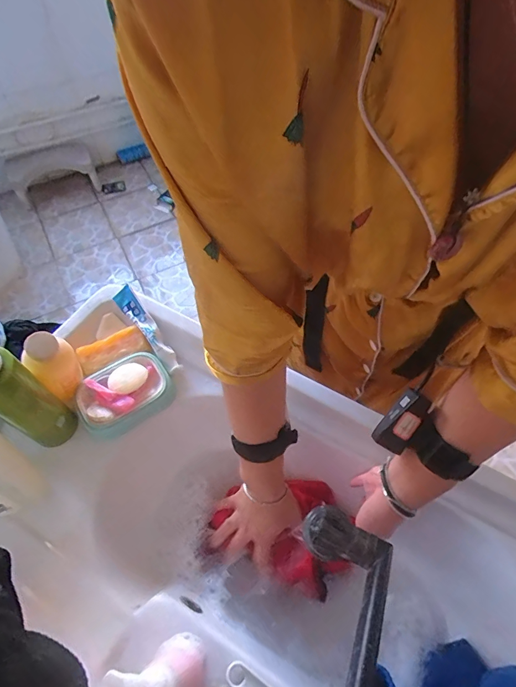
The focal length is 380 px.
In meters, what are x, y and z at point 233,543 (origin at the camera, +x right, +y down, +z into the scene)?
(-0.034, 0.286, 0.543)

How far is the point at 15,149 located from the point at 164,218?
1002 mm

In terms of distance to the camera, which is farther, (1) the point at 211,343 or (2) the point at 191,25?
(1) the point at 211,343

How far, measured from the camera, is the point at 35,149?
219.5 cm

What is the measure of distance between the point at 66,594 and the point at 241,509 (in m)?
0.233

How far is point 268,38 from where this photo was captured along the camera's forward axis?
18.2 cm

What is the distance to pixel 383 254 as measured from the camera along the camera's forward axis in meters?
0.281

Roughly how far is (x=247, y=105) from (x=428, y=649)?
2.128 feet

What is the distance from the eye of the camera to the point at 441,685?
44.8 cm

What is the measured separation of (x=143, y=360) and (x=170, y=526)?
0.253 m

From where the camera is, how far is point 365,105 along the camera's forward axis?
0.655 ft

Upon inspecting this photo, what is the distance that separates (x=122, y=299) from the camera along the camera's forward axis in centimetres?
66.2

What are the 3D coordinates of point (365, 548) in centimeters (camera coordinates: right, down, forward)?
(8.9, 17.0, 31.4)

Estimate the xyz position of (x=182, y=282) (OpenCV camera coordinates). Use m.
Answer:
(-0.350, -0.280, 1.780)

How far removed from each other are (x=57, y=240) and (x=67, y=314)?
587 millimetres

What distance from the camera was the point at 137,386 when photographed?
1.879ft

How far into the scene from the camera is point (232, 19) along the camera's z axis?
0.176 metres

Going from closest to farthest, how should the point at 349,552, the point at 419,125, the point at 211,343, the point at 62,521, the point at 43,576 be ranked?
1. the point at 419,125
2. the point at 349,552
3. the point at 211,343
4. the point at 43,576
5. the point at 62,521

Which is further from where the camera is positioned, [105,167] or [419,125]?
[105,167]

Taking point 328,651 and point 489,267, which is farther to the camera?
point 328,651

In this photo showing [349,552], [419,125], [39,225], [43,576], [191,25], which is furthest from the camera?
[39,225]

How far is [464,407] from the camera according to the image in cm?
38.8

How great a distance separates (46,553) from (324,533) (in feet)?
1.228
